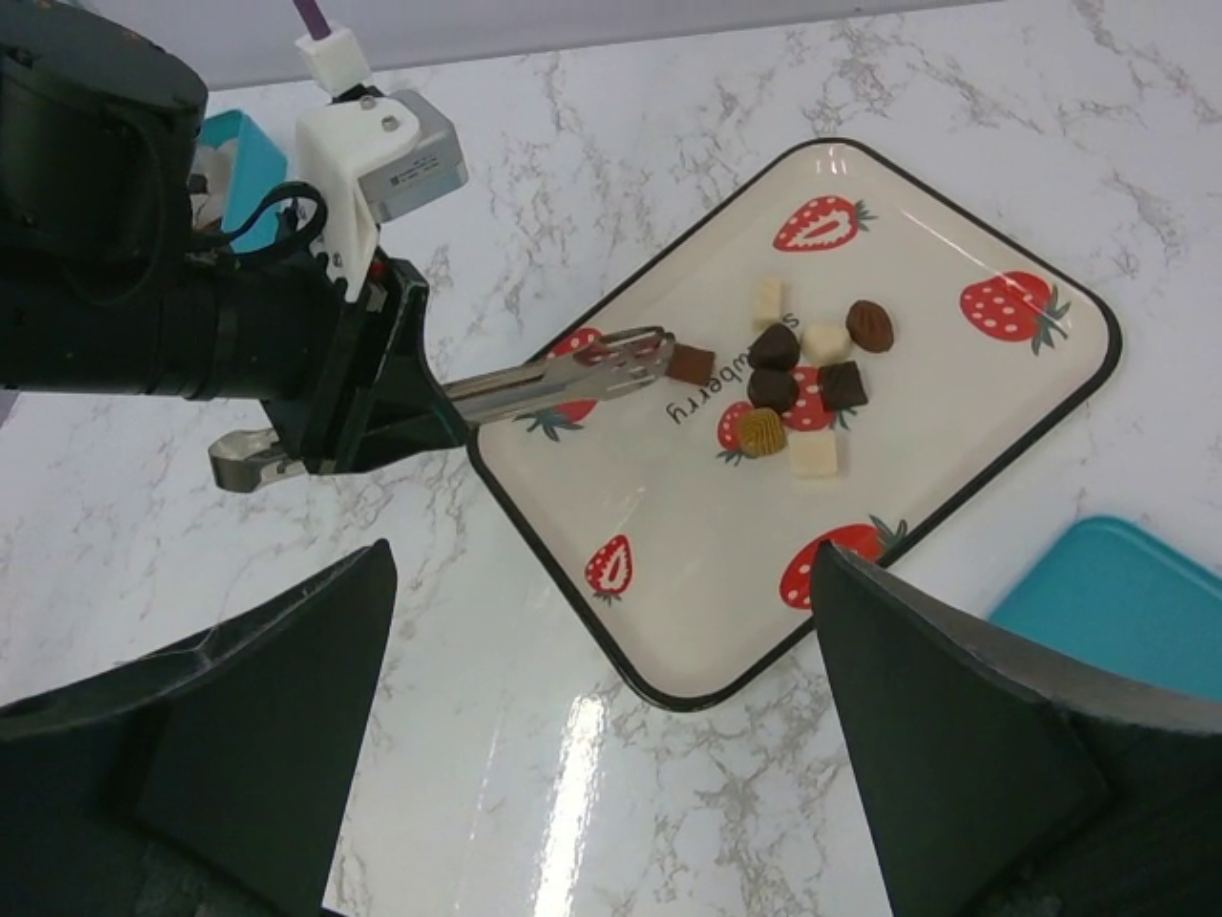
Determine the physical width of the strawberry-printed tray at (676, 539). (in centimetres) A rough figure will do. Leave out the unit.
35
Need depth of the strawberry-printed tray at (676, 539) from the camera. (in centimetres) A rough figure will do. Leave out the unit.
46
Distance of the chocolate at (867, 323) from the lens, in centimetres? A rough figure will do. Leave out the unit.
47
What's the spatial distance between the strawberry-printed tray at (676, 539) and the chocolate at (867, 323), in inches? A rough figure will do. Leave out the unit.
7
